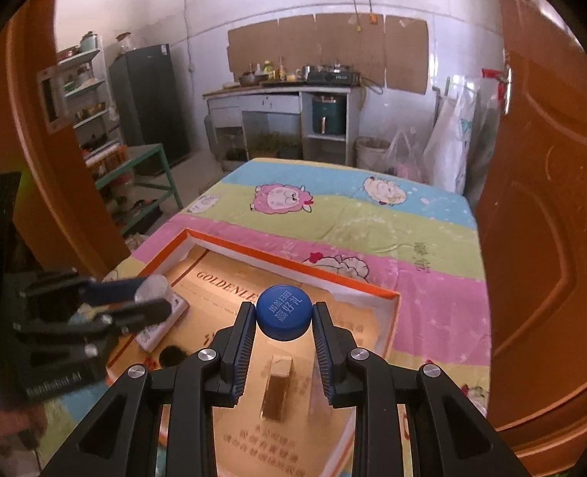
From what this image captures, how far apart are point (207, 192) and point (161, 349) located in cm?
34.9

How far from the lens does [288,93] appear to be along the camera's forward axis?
1423 millimetres

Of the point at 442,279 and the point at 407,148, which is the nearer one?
the point at 442,279

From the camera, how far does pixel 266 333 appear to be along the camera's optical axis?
0.373 feet

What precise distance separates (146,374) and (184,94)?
9.961 feet

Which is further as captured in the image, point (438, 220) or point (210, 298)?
point (438, 220)

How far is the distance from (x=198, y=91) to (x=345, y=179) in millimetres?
2560

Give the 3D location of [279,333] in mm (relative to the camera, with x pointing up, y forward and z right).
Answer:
(-46, 109, -6)

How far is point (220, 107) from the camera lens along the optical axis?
5.508 ft

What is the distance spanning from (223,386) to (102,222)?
0.361m

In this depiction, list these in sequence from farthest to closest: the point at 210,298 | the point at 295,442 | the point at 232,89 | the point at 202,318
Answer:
the point at 232,89, the point at 210,298, the point at 202,318, the point at 295,442

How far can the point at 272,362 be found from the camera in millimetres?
187

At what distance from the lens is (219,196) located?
0.457 m

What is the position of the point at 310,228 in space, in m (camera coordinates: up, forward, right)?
(0.015, 0.358, 0.026)

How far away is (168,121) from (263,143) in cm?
126.1

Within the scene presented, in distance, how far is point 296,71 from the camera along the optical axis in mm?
1683

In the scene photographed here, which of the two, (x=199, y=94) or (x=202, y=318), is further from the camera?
(x=199, y=94)

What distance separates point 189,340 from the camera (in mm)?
220

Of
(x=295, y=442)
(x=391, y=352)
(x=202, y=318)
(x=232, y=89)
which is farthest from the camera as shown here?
(x=232, y=89)

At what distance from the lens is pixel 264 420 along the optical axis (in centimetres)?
16.1

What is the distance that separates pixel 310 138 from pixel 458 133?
1.030m

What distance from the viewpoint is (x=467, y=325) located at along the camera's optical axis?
212mm

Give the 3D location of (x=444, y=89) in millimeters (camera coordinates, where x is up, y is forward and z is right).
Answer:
(1150, 1291, 1166)
